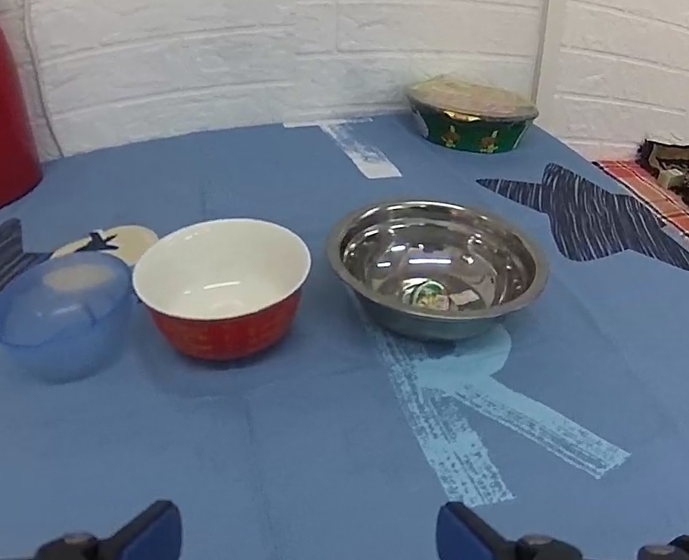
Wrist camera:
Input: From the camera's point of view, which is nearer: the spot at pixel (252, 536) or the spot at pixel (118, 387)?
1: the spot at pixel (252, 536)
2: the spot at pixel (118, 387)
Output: 1
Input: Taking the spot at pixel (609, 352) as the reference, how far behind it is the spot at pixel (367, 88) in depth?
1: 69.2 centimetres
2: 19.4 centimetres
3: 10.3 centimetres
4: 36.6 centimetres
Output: 4
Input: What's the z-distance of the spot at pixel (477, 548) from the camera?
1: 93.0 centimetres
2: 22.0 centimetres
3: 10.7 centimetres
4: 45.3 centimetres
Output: 3
